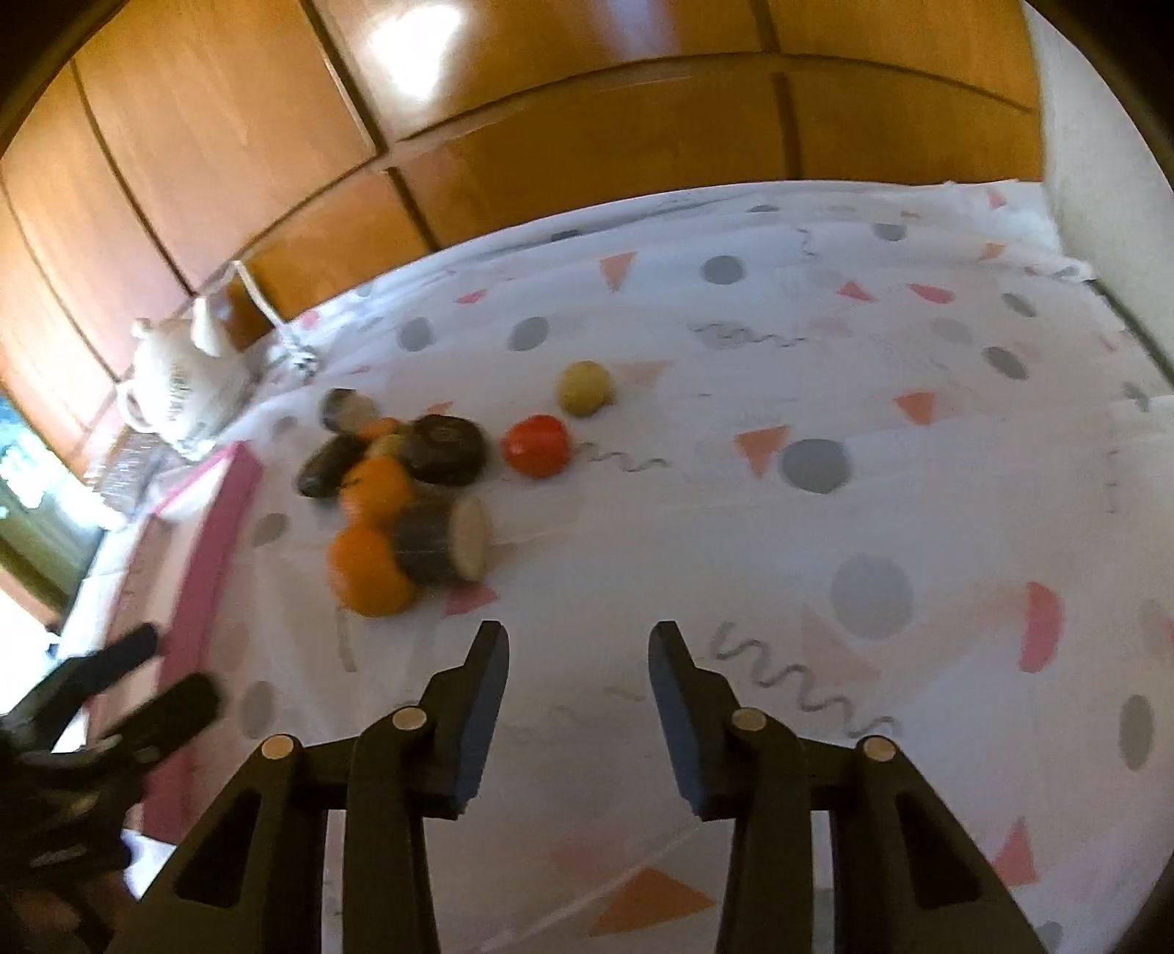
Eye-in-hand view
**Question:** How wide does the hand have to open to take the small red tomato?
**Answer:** around 30 mm

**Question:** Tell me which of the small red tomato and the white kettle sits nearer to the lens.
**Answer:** the small red tomato

